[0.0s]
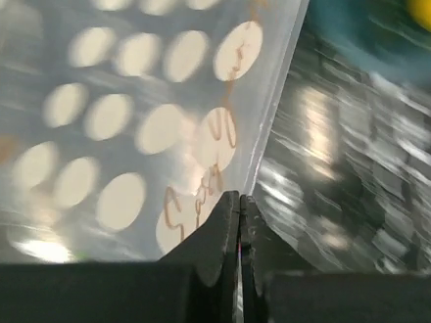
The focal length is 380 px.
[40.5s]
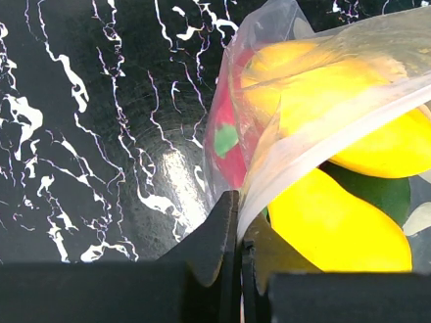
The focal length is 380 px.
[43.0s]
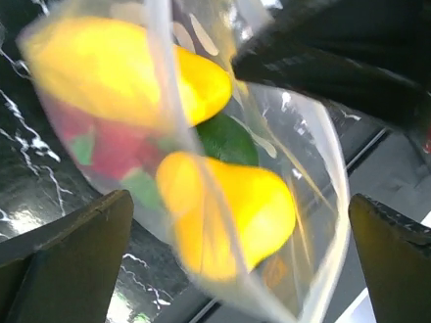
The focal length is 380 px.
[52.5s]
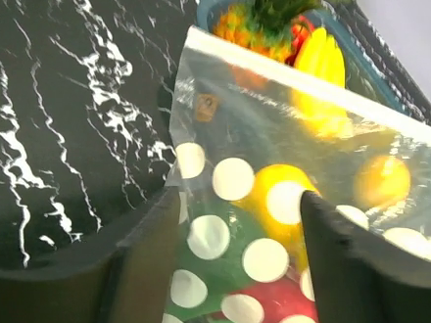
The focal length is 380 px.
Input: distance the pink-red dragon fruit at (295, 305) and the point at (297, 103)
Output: 14 cm.
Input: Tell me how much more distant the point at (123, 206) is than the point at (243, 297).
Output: 11 cm.
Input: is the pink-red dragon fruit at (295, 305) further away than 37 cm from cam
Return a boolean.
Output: False
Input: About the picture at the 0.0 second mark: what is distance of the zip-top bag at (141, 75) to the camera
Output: 34 cm.
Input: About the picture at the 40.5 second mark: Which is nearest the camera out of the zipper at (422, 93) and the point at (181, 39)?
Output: The zipper at (422, 93).
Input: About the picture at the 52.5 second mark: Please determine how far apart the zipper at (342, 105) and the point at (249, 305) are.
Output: 16 cm.
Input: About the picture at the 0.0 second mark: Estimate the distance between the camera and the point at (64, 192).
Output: 33 cm.
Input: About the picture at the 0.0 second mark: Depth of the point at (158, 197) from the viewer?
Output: 35 cm.
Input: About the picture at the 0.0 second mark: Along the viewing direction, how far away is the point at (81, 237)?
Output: 34 cm.
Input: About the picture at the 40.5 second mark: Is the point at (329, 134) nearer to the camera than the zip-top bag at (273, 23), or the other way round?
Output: The point at (329, 134).
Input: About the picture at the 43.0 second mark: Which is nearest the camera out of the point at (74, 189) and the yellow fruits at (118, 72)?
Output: The yellow fruits at (118, 72).
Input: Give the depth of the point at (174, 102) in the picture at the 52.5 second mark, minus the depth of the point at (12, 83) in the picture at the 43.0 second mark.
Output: -5 cm.
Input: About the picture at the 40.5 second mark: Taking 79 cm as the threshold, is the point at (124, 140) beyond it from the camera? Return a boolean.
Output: False
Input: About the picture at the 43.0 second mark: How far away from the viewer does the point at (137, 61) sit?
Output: 22 cm.
